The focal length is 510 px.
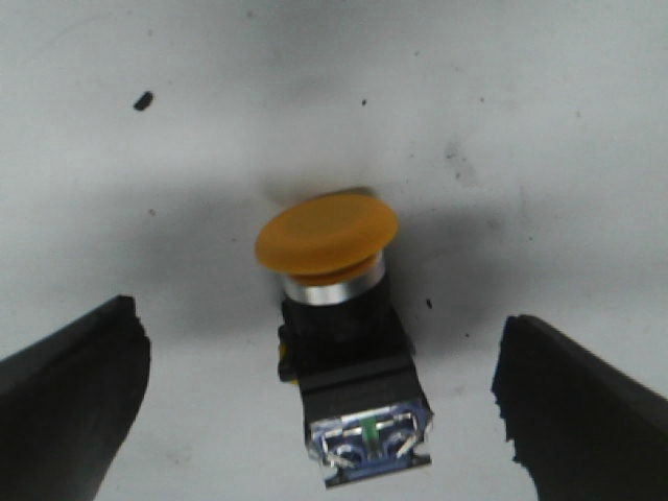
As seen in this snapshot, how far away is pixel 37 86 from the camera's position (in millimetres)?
136

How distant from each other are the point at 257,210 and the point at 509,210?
7.6 cm

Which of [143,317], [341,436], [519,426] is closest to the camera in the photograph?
[519,426]

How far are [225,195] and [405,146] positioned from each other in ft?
0.176

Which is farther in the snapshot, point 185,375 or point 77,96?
point 185,375

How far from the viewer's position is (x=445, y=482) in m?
0.185

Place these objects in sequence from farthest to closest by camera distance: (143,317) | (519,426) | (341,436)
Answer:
(143,317)
(341,436)
(519,426)

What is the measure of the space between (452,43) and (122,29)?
87 millimetres

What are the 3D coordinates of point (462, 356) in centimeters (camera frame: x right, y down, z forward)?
(4.2, 4.3, 17.0)

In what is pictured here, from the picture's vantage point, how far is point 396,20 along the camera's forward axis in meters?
0.138

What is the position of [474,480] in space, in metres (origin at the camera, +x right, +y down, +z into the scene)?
(0.050, 0.091, 0.185)

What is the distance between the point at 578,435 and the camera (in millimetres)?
82

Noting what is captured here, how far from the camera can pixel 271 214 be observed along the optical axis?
0.151 meters

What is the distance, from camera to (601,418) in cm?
7.7

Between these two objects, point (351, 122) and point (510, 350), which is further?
point (351, 122)

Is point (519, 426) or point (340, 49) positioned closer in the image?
point (519, 426)

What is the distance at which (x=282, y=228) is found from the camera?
13.6 centimetres

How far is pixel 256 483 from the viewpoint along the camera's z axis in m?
0.178

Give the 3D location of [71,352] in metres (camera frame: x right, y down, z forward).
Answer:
(-0.040, 0.019, 0.079)

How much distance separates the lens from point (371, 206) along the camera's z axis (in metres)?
0.136

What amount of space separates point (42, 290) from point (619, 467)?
151 millimetres

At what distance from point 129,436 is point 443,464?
0.352 feet

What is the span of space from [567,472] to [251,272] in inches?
3.90
